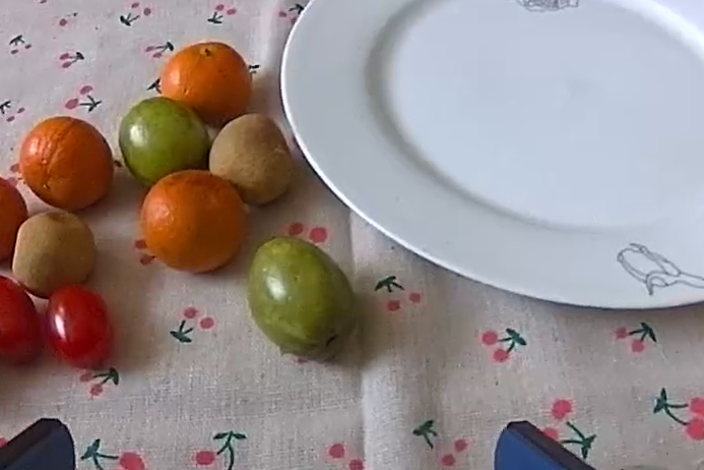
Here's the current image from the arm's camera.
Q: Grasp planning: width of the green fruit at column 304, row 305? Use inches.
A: 1.3 inches
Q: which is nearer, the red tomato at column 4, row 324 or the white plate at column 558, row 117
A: the red tomato
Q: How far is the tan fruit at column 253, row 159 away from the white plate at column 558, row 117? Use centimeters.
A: 10.8 centimeters
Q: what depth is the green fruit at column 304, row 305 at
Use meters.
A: 0.193 meters
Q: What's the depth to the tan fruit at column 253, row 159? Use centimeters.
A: 23.2 centimeters
